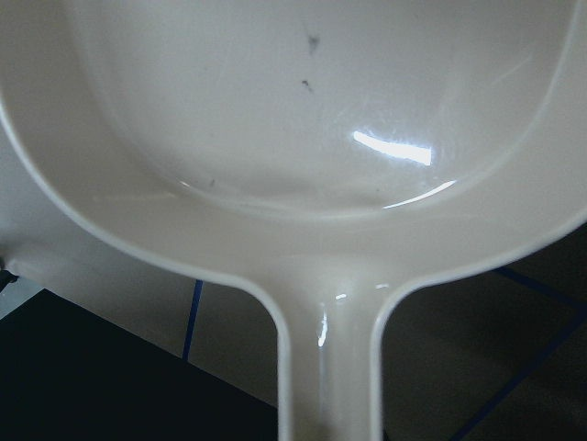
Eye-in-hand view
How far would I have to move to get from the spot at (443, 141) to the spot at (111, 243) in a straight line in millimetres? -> approx. 133 millimetres
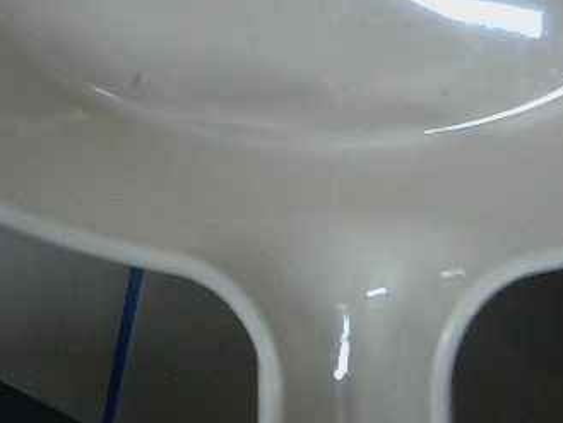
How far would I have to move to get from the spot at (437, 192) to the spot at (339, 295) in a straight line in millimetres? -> approx. 35 millimetres
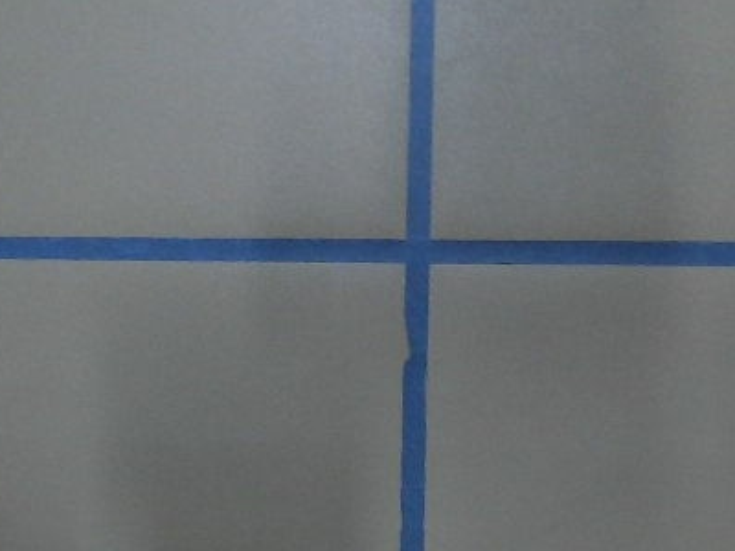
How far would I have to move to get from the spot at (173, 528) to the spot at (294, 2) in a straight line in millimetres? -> approx. 229 millimetres
